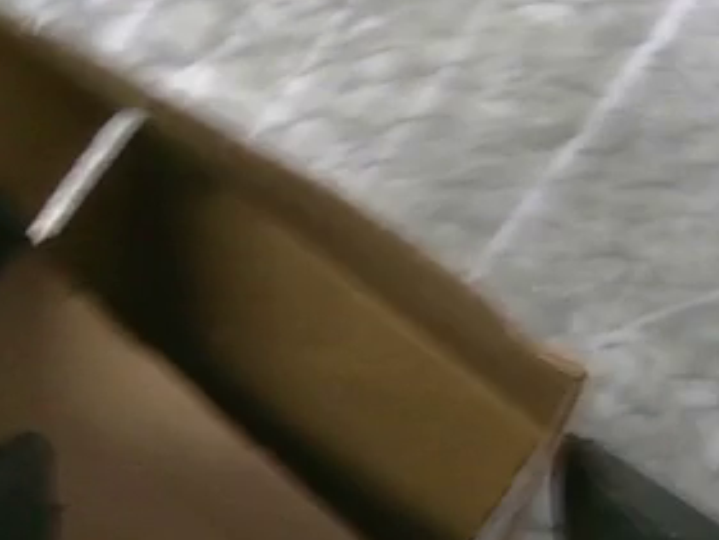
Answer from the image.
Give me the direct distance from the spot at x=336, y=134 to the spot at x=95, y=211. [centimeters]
9.0 centimeters
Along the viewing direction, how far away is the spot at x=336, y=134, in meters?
0.279 meters
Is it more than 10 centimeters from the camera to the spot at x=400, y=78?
yes
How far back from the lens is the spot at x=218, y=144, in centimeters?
18.9 centimeters
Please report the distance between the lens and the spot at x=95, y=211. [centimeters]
20.7 centimeters
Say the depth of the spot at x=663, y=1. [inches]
10.5 inches
